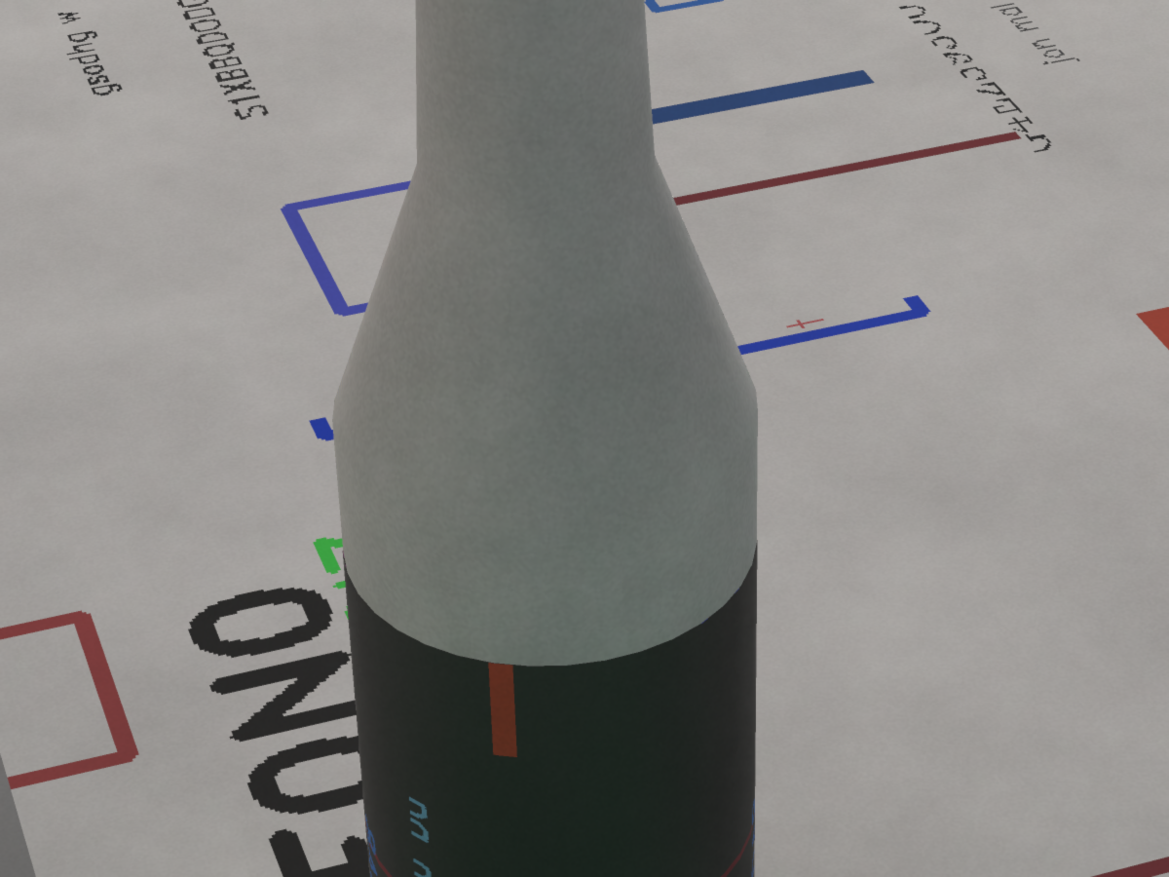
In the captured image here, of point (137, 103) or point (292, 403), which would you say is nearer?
point (292, 403)

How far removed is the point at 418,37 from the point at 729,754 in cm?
11.9

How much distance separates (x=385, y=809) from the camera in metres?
0.469

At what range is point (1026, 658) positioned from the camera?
618 mm

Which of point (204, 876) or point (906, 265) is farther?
point (906, 265)

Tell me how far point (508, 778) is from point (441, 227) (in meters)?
0.082

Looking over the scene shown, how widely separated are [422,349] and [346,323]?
0.303m

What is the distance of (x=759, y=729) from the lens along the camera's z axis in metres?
0.602

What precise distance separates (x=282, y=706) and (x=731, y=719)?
0.560 feet

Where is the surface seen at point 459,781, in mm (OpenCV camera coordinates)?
(-18, 49, 452)

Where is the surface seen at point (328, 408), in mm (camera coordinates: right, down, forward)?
(-56, -7, 695)

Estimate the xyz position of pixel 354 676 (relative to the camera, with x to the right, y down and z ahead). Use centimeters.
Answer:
(-3.4, 3.5, 46.9)

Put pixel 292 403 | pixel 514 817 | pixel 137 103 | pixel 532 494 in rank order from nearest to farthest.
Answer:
pixel 532 494 < pixel 514 817 < pixel 292 403 < pixel 137 103

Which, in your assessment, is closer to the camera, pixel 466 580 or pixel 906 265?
pixel 466 580

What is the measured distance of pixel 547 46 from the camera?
1.309 ft

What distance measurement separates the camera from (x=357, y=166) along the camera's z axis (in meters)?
0.783

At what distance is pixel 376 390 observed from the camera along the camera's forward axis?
43.1 centimetres

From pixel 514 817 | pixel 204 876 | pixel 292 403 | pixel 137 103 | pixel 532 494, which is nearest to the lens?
pixel 532 494

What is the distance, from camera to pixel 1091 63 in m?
0.818

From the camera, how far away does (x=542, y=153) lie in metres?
0.407

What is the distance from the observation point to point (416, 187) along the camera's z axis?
1.388ft

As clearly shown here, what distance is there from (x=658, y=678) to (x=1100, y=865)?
15.7cm

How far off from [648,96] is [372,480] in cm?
6.5
